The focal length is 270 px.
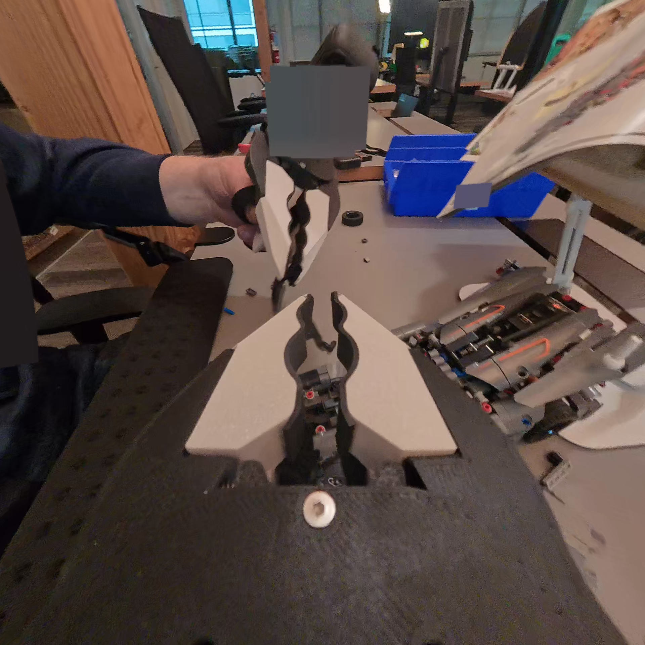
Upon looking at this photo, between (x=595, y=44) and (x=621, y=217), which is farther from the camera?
(x=595, y=44)

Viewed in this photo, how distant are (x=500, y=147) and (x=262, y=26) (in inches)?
197.10

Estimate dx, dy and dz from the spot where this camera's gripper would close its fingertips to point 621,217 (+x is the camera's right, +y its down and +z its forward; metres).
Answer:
(0.231, -0.067, 0.057)

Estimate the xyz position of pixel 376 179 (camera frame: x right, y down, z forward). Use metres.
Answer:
(0.143, -0.376, 0.713)

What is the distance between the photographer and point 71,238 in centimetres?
200.3

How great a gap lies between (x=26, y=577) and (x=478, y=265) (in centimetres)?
56.1

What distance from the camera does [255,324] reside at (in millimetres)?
351

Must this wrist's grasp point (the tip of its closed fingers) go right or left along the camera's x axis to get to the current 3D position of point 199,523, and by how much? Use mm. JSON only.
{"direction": "left", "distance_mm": 22}

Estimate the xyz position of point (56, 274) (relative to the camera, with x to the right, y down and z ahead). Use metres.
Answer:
(-1.666, -0.302, 1.695)

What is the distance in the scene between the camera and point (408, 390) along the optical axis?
0.08 metres

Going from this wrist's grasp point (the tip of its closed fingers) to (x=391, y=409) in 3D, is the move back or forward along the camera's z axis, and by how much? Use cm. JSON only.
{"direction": "back", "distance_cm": 7.9}

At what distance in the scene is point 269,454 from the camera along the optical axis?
6.8 centimetres

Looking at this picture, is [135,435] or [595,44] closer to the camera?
[135,435]

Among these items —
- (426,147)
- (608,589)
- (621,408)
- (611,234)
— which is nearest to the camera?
(608,589)

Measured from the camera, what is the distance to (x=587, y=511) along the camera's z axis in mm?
199

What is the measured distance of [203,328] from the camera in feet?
1.07

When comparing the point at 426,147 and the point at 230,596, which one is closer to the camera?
the point at 230,596

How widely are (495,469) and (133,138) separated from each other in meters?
0.75

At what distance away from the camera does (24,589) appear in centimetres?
16.6

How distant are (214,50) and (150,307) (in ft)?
23.08

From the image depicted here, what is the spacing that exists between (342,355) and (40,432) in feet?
0.99

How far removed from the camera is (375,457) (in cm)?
7.0

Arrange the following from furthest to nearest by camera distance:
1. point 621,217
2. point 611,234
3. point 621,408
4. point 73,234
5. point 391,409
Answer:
point 73,234, point 611,234, point 621,408, point 621,217, point 391,409

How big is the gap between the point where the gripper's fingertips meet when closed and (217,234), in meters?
0.44

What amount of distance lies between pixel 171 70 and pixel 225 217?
3.727 feet

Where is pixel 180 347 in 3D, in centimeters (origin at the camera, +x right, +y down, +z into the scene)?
(-15.6, 2.8, 29.9)

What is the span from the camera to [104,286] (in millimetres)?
1588
